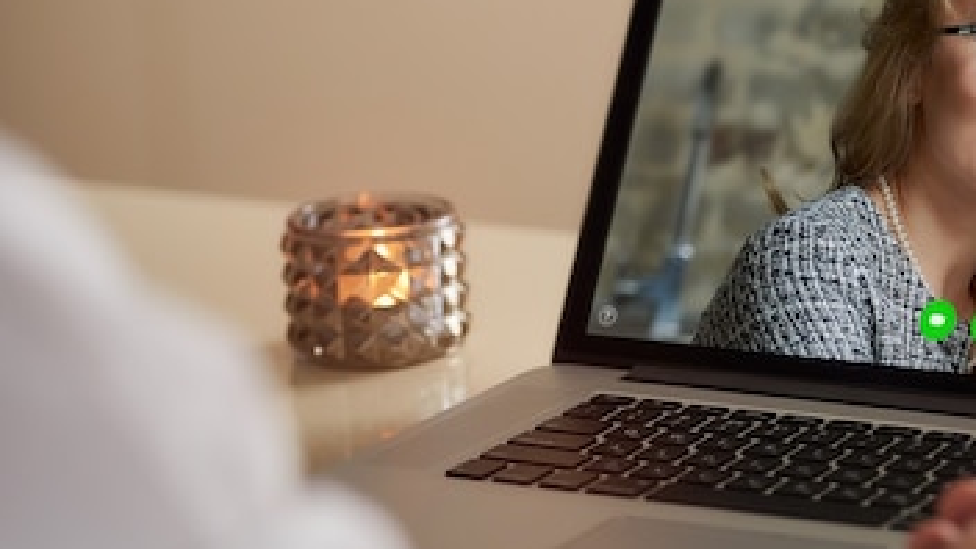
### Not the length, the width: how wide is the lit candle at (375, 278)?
7 cm

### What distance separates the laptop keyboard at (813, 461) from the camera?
134 cm

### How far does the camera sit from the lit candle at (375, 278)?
150 cm

